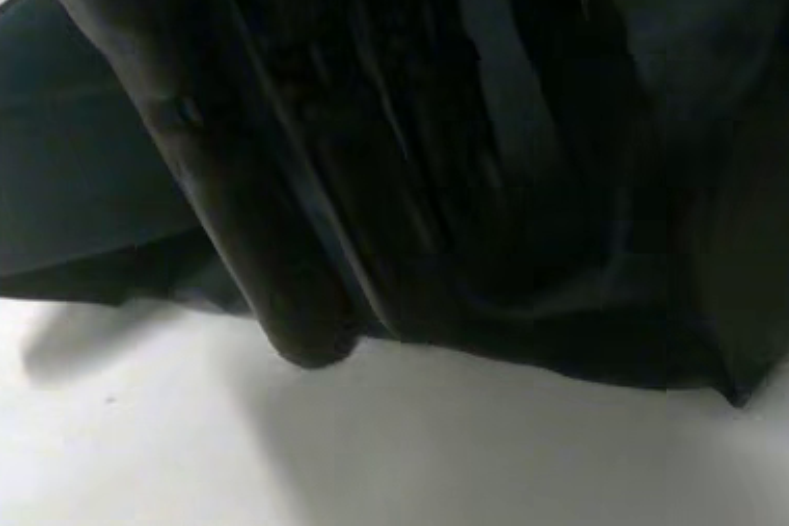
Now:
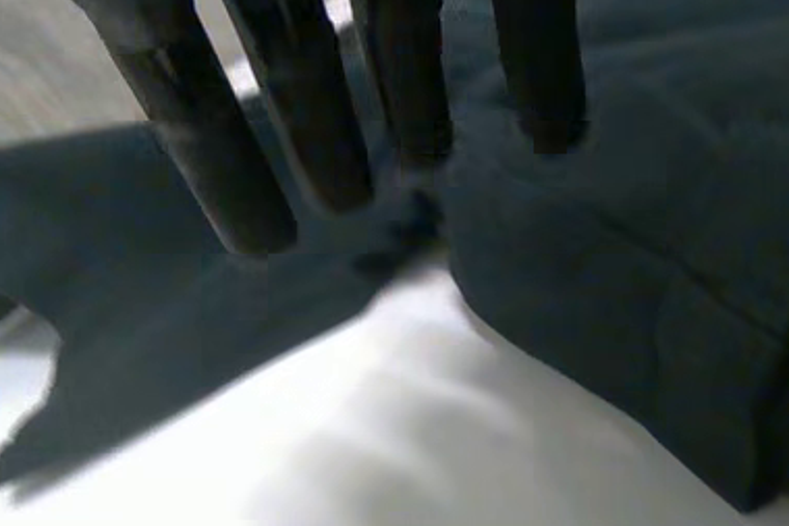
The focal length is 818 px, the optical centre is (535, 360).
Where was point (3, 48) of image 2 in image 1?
out of view
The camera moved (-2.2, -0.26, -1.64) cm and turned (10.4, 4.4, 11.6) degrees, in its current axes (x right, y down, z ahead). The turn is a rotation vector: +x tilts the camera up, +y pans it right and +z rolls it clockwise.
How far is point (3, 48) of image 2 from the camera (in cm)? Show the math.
Match in image 1: out of view, so can't triangulate
Estimated depth ≈ 60.2 cm
